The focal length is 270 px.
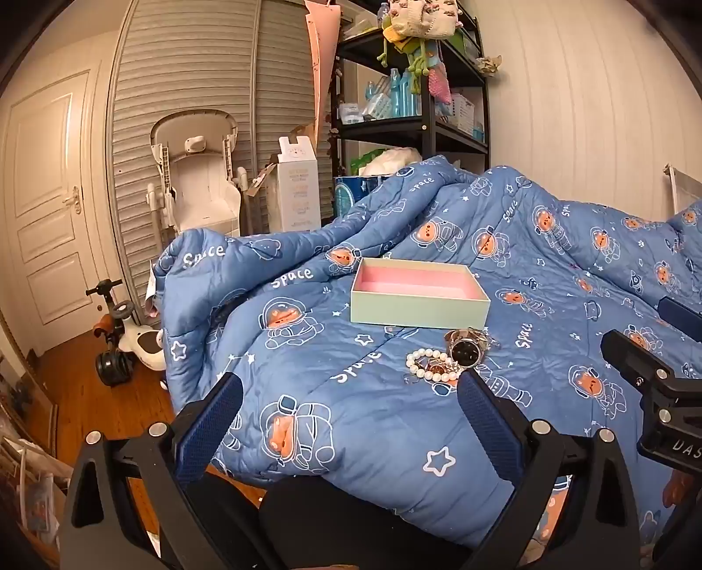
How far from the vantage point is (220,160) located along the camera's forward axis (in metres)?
1.20

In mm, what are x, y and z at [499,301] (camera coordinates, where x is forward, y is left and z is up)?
(441, -273, -11)

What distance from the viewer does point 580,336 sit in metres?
0.32

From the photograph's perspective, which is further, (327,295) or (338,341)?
(327,295)

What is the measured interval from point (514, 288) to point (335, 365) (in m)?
0.42

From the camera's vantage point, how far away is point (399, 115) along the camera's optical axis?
0.86 metres

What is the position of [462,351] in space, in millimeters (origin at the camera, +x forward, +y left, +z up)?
(303, -136, -68)

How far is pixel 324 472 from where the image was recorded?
0.716 feet

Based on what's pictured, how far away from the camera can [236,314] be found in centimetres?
36.2

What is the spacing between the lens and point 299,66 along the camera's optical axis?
1362 mm

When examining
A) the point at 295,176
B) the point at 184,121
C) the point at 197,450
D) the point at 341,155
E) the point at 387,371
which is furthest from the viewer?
the point at 341,155

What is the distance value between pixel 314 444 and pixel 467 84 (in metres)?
1.82

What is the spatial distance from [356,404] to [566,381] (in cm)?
26.5

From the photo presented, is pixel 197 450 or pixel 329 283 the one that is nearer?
pixel 197 450

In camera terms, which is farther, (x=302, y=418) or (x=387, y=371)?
(x=387, y=371)

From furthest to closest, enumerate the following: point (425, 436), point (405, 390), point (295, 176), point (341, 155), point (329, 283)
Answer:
point (341, 155)
point (295, 176)
point (329, 283)
point (405, 390)
point (425, 436)

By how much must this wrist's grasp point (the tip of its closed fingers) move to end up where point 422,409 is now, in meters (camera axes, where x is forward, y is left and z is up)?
(0.100, -0.068, -0.072)

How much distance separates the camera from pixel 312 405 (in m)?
0.24

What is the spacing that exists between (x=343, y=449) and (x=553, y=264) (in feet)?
2.12

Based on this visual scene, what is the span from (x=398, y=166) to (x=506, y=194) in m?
0.47

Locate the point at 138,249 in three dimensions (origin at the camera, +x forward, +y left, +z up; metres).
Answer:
(1.079, 1.114, 0.240)

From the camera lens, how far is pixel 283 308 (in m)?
0.39

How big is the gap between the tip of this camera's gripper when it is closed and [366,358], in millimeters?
187

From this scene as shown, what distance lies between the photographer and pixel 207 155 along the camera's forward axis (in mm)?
1142

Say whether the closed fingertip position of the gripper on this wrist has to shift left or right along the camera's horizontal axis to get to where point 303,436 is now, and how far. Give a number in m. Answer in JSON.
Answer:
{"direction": "left", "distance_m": 0.044}

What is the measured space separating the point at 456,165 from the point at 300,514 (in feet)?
4.69

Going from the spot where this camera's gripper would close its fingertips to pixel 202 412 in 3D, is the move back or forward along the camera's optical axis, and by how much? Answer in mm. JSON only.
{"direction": "back", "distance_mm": 55}
